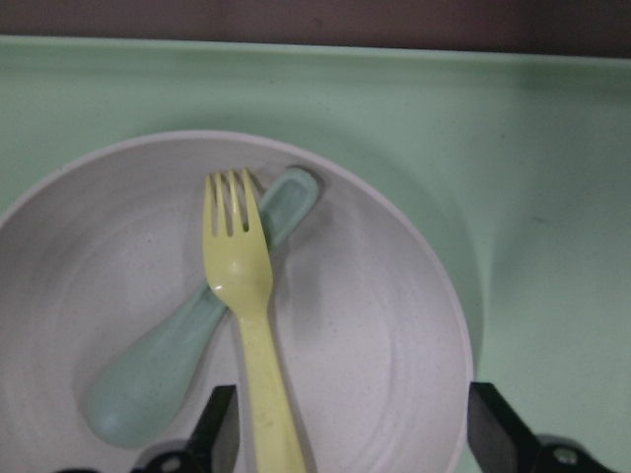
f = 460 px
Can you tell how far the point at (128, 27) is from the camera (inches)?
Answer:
6.8 inches, roughly.
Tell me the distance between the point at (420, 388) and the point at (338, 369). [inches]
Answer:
The distance is about 1.4 inches.
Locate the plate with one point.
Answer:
(375, 335)
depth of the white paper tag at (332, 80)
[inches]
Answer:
I can't spot any white paper tag.
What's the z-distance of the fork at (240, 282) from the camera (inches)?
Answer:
Looks like 6.9 inches.
